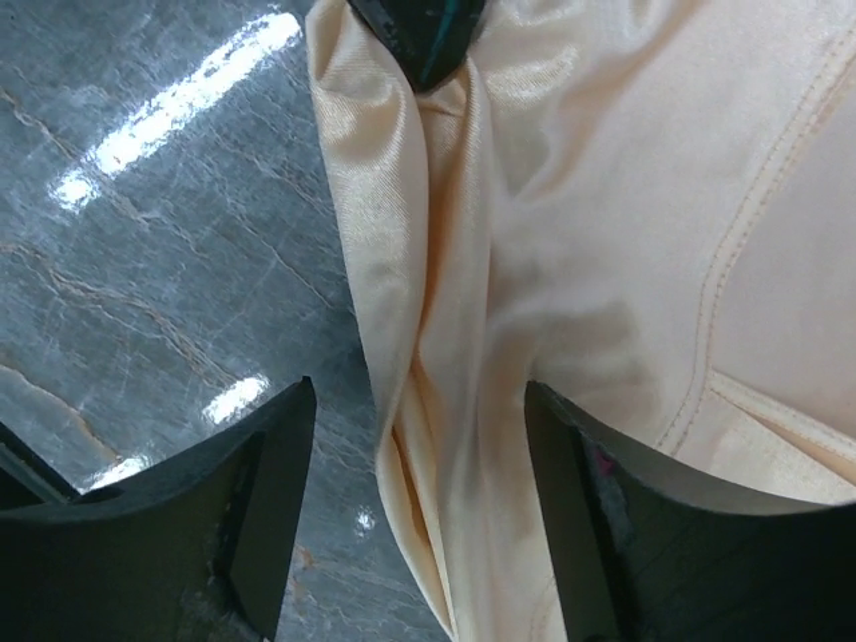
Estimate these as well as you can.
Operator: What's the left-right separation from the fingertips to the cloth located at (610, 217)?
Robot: 0.057 m to the right
